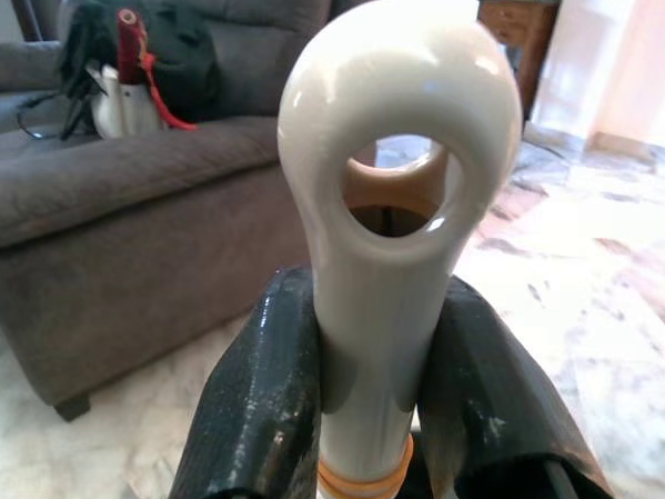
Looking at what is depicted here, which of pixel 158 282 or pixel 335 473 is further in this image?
pixel 158 282

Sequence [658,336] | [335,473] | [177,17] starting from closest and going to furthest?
[335,473]
[177,17]
[658,336]

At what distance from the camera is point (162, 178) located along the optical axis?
81.2 centimetres

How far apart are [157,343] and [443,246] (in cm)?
98.3

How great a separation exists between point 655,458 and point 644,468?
39 millimetres

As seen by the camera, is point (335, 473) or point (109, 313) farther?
point (109, 313)

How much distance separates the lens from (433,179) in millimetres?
68

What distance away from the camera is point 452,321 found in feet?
0.260

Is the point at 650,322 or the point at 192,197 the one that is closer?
the point at 192,197

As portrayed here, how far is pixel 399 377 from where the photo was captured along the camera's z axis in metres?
0.077

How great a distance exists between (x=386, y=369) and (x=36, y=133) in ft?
4.245

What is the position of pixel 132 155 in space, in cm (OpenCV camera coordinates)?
(-35.8, -16.9, 81.2)

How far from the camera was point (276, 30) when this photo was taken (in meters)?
0.901

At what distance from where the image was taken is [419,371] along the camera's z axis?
0.080 m

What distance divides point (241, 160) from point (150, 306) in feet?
1.093

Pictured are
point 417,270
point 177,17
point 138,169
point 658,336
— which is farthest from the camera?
point 658,336

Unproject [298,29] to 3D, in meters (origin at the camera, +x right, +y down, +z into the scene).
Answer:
(-0.068, -0.435, 0.899)

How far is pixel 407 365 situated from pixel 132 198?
81.9cm

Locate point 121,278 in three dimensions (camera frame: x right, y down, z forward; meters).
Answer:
(-0.386, 0.053, 0.826)

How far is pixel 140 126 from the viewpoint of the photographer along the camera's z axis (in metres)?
0.949

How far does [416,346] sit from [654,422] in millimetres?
1168

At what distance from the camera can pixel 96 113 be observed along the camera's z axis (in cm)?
105.8

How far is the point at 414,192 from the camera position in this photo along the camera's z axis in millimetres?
70
